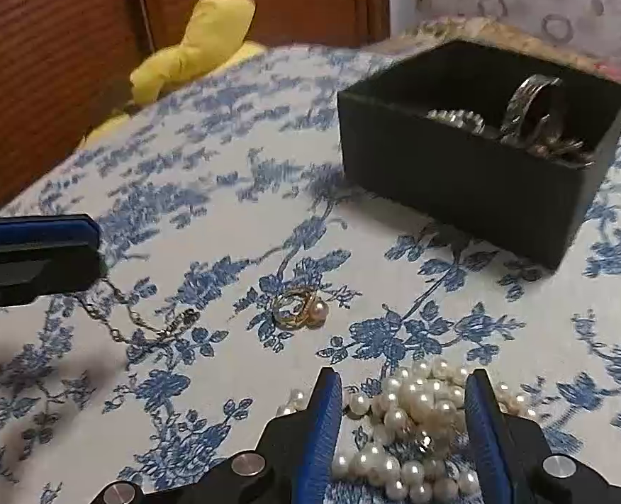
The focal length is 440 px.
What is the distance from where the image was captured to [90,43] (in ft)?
2.42

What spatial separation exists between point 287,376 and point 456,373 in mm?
64

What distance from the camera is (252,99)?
0.37 m

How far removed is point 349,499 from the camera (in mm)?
126

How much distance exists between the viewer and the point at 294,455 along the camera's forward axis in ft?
0.28

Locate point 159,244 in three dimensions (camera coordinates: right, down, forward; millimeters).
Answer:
(-87, -5, 241)

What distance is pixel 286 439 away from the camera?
0.298ft

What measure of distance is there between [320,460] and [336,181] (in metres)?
0.19

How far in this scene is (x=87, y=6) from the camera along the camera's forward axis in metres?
0.69

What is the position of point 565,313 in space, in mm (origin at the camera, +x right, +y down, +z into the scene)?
(107, 26, 161)

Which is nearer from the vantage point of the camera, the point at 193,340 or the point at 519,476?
the point at 519,476

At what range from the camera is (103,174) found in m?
0.32

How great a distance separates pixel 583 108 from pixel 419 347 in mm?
191

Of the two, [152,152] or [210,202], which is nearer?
[210,202]

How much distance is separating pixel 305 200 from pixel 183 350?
109 mm

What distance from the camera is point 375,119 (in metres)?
0.20

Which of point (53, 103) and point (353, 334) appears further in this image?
point (53, 103)
